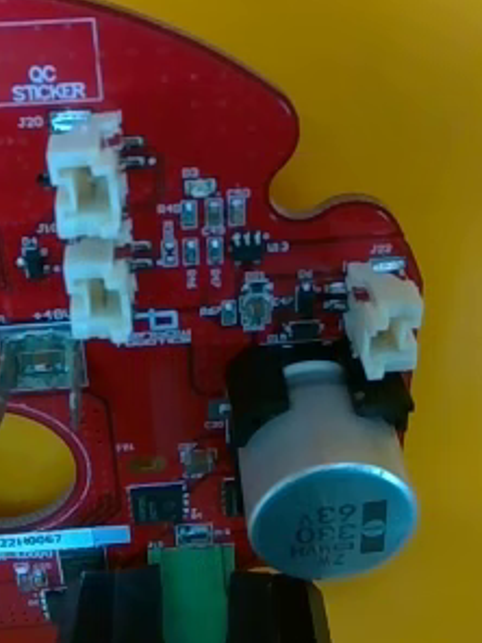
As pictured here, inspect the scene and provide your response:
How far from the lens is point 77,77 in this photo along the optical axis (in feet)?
0.235

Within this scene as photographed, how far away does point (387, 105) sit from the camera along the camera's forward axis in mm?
86

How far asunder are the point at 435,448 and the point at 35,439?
4.8 cm

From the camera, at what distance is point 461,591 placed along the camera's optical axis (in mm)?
119

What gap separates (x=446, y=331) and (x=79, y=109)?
0.050m

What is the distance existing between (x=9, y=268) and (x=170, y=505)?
0.115 ft

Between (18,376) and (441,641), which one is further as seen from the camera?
(441,641)

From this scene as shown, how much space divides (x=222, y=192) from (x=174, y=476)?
0.115 ft

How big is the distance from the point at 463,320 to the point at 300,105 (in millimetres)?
32

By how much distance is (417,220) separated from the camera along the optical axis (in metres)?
0.092

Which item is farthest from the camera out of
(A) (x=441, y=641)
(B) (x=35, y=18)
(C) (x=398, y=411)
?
(A) (x=441, y=641)

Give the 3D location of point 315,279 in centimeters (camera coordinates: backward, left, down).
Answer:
(-8.6, -0.7, -0.4)

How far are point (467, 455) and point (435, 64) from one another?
4.9cm

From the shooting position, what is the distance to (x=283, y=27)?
81 millimetres

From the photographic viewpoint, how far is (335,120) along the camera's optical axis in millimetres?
86

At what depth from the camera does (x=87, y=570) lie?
10.5cm

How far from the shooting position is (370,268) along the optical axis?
0.086 m

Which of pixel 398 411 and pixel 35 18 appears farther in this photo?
pixel 398 411

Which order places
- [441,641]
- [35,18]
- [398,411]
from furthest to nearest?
[441,641] → [398,411] → [35,18]

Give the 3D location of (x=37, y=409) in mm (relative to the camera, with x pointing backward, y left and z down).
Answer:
(-91, 21, 9)

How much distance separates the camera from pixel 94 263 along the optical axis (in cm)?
7.4

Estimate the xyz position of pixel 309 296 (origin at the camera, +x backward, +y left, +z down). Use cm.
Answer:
(-8.7, -0.7, -0.3)
